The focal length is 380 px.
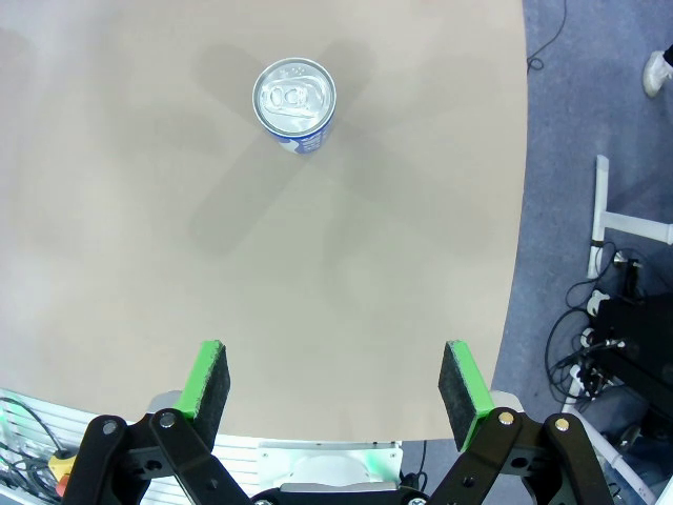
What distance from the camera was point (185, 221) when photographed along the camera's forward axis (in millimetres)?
367

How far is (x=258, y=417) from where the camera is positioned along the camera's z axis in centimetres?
41.7

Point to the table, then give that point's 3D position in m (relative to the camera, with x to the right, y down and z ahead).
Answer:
(127, 264), at (-0.226, 0.004, 0.372)

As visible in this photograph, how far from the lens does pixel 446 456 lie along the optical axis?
58.41 inches

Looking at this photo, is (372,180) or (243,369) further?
(243,369)

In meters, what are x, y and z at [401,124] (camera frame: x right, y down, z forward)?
(0.063, -0.134, 0.358)

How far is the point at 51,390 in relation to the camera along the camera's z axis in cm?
39.9

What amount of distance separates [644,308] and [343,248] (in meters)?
1.401

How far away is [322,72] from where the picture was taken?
0.223 m

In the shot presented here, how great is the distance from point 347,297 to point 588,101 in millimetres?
1492

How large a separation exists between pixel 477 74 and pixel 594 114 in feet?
4.414

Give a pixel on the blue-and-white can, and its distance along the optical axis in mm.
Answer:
(294,97), 227 mm

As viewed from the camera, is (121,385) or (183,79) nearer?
(183,79)

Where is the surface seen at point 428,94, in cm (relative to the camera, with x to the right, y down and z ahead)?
(9.2, -16.7, 35.3)

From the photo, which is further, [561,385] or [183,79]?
[561,385]

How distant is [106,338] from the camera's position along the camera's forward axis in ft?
1.272

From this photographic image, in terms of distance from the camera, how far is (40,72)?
31.8cm

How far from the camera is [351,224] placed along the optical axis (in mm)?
376

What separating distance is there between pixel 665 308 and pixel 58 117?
1.744m
